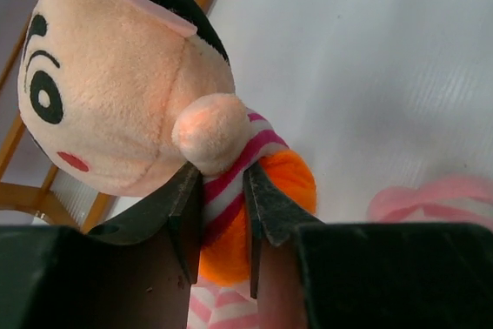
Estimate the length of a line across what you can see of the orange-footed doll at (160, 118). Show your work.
True span: about 8.1 cm
Edges: (94, 187), (225, 52)
Span in the image = sqrt((225 - 94)^2 + (187 - 52)^2) = 188 px
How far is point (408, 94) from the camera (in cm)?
32.0
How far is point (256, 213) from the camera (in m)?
0.09
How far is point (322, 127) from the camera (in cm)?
36.1
